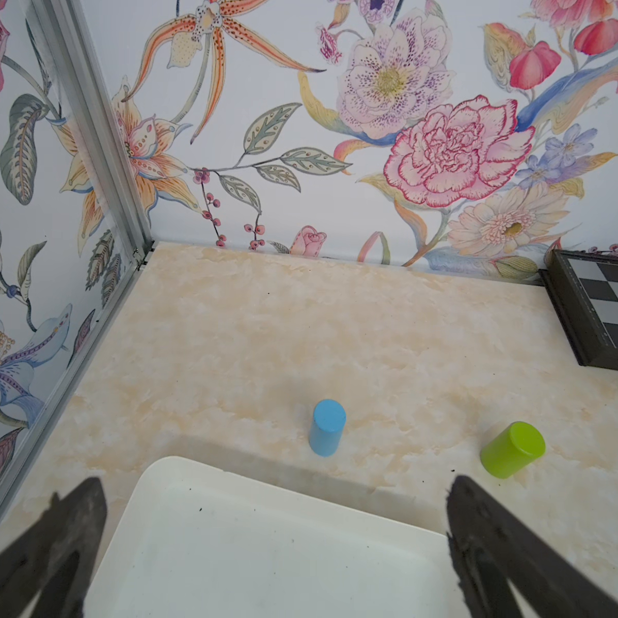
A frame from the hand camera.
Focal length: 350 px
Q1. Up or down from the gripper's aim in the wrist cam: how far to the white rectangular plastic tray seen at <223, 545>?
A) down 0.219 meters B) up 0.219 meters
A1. A)

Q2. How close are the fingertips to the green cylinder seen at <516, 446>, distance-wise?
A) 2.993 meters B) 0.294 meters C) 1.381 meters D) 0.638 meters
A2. B)

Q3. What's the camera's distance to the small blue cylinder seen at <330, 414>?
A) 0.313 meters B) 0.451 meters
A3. A)

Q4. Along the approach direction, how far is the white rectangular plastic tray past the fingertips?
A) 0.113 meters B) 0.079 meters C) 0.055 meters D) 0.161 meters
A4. A)

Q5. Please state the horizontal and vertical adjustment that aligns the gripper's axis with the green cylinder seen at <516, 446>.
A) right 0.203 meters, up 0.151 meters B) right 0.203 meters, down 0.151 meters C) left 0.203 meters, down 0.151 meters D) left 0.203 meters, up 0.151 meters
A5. B)

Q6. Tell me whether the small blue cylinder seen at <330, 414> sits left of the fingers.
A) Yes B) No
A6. B)

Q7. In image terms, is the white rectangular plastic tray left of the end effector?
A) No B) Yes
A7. B)

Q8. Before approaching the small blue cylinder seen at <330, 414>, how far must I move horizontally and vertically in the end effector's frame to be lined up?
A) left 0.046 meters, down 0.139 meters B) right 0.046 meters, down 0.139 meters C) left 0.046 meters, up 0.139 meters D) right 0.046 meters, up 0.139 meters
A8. B)

